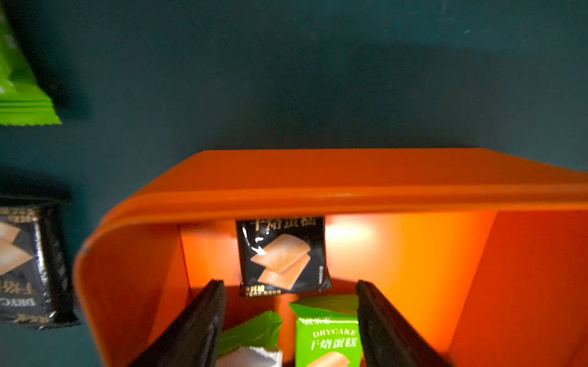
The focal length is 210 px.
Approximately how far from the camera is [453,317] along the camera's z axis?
5.66 inches

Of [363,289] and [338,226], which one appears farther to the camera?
[338,226]

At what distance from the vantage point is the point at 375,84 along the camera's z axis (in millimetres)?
97

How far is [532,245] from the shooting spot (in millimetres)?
99

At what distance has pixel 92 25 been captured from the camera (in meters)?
0.083

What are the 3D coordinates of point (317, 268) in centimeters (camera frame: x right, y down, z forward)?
(1.3, 4.2, 10.3)

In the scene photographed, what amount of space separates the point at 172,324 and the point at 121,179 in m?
0.076

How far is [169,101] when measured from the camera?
0.308 ft

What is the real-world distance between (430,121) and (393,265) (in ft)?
0.266

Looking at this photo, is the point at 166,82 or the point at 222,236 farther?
the point at 222,236

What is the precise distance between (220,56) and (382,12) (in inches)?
2.84

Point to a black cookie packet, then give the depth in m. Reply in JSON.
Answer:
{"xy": [283, 257], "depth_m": 0.099}

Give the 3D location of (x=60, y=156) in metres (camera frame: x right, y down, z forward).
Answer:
(-0.111, -0.011, 0.098)

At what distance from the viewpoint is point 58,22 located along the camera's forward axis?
0.082 meters

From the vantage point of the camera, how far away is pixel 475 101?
0.102 m

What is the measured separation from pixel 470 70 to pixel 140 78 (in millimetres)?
152

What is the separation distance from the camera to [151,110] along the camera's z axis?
94 millimetres
